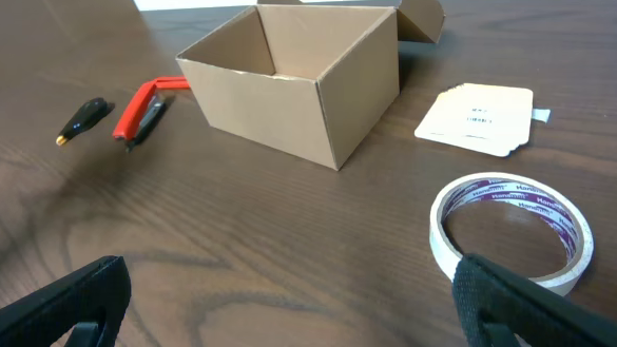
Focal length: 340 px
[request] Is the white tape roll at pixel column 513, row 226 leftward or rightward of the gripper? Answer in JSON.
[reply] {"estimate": "right"}
